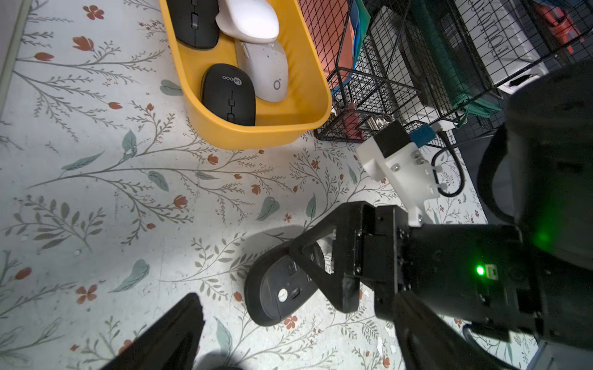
Along the tool's pointing axis, how far past the tip is the shallow yellow plastic storage box at 320,95?
[1] 59 mm
[2] 110 mm
[3] 32 mm
[4] 204 mm
Answer:
4
Across and up/down, how far is the shallow yellow plastic storage box at 320,95 from where the TCP is pointing?
[1] left: 30 mm; down: 65 mm
[2] right: 30 mm; up: 65 mm
[3] right: 30 mm; down: 65 mm
[4] left: 30 mm; up: 65 mm
Answer:
2
